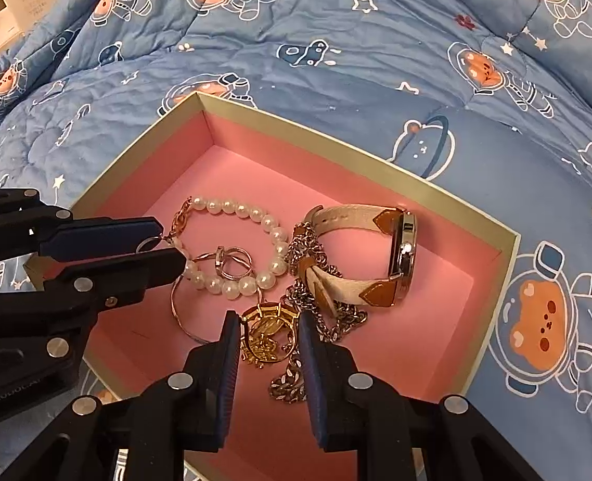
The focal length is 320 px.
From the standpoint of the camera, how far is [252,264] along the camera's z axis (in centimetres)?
16.9

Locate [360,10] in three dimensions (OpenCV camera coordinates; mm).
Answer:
(71, -233, 261)

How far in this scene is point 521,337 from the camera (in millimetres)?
131

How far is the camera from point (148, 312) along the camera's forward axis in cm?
16.0

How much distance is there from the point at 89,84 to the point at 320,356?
388 millimetres

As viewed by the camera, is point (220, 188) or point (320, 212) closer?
point (320, 212)

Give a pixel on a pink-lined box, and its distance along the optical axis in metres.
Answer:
(498, 276), 0.118 metres

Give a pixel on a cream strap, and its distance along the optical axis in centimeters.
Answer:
[373, 219], 16.6 centimeters

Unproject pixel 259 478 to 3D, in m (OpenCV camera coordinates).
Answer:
(-0.013, 0.103, 0.110)

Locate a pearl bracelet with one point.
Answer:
[240,209]

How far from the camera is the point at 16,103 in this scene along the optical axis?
0.30 metres

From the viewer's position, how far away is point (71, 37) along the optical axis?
0.29 meters

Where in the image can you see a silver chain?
(347, 318)

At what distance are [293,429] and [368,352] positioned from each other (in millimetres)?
51

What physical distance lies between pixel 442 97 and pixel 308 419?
0.25 meters

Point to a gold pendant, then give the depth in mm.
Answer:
[269, 333], 151 mm

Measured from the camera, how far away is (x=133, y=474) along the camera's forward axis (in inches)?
1.71

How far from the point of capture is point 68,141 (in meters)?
0.23

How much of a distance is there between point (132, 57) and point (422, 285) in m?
0.39

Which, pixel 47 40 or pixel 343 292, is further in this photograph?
pixel 47 40

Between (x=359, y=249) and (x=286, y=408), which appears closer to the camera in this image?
(x=286, y=408)

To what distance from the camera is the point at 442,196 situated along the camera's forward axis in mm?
132

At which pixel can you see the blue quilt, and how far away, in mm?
[425, 32], 249 mm
